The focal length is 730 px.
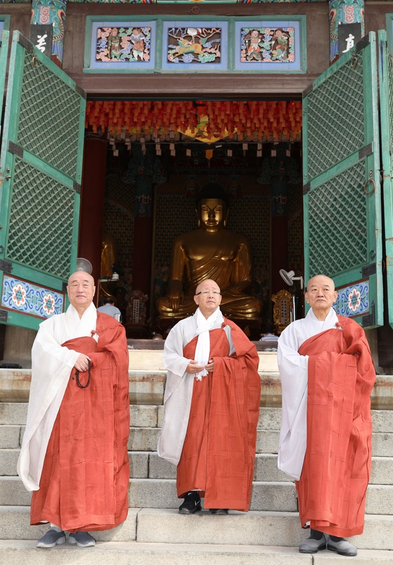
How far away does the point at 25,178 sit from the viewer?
6.23 m

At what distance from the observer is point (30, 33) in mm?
7016

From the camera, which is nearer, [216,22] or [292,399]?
[292,399]

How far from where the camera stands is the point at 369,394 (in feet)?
12.8

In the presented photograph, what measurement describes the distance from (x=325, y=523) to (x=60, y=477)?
1.34 meters

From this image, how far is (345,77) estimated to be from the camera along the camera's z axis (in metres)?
6.46

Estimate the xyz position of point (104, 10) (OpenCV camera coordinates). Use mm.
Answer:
(-898, -2670, 7203)

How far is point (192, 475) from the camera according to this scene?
397 centimetres

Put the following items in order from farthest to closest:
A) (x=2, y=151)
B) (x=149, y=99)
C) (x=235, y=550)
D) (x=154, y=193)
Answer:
(x=154, y=193) > (x=149, y=99) > (x=2, y=151) > (x=235, y=550)

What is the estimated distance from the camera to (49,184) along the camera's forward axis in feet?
21.3

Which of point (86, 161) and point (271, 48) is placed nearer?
point (271, 48)

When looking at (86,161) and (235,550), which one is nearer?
(235,550)

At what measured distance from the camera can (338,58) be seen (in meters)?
6.85

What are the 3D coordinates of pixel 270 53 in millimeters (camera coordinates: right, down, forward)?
(712, -2195, 7043)

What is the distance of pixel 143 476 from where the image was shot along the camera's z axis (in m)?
4.33

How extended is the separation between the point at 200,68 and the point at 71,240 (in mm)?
2064

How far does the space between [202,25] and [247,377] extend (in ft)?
13.9

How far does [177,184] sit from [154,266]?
1.43 metres

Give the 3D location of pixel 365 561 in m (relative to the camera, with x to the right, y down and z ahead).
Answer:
(0.80, 1.32, 3.48)

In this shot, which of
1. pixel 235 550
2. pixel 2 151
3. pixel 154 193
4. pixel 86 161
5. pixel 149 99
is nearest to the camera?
pixel 235 550

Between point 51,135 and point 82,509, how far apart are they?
3900 millimetres

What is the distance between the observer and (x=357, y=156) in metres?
6.11

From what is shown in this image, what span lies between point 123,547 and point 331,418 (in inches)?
48.2
